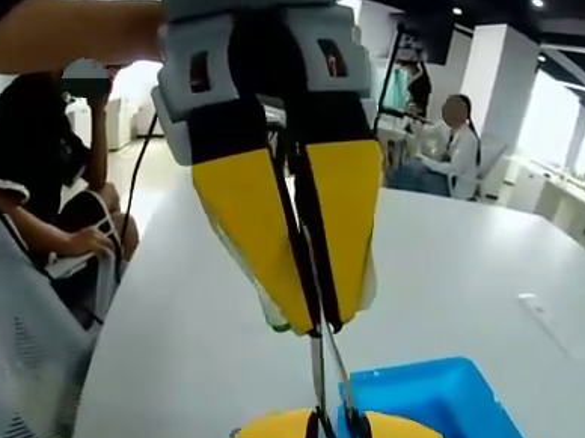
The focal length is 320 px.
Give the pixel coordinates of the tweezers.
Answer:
(320, 354)

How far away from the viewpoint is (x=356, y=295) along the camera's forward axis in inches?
2.85

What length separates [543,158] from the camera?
3.665 m

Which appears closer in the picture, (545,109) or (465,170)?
(465,170)

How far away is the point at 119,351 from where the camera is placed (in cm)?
25.1

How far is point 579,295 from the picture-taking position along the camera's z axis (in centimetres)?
43.0

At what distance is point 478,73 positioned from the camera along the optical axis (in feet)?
11.164

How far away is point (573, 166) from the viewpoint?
12.494 ft

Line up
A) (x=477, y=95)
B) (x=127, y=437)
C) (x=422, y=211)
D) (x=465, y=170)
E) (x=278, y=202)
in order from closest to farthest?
(x=278, y=202) → (x=127, y=437) → (x=422, y=211) → (x=465, y=170) → (x=477, y=95)

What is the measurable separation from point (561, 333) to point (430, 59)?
171.0cm

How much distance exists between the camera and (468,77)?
141.54 inches

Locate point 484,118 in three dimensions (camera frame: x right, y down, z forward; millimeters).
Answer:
(2338, -1382, 3375)

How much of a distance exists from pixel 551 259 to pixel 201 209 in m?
0.765

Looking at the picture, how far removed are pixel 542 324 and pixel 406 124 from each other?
2168mm

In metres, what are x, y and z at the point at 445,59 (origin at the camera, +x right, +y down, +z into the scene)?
(0.804, -0.940, 1.492)

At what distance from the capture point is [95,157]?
0.815m

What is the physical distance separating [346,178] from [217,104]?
0.149ft

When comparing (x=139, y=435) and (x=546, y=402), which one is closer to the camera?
(x=139, y=435)
